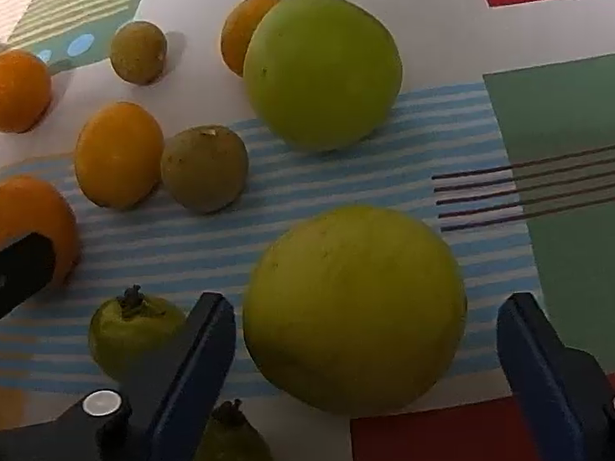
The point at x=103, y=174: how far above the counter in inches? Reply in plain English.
Relative to the counter, the height of the point at x=103, y=174 is 0.8 inches.

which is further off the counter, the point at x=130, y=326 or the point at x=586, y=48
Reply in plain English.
Of the point at x=130, y=326 and the point at x=586, y=48, the point at x=130, y=326 is higher.

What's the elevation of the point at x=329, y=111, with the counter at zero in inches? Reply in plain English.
The point at x=329, y=111 is 1.0 inches above the counter.

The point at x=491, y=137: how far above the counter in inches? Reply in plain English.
Measured up from the counter, the point at x=491, y=137 is at 0.0 inches.

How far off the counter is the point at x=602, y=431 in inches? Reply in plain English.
The point at x=602, y=431 is 2.1 inches above the counter.

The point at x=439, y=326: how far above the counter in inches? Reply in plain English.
The point at x=439, y=326 is 1.3 inches above the counter.

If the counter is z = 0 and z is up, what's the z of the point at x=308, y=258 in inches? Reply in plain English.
The point at x=308, y=258 is 1.7 inches above the counter.

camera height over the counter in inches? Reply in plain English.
The lens's height over the counter is 5.4 inches.

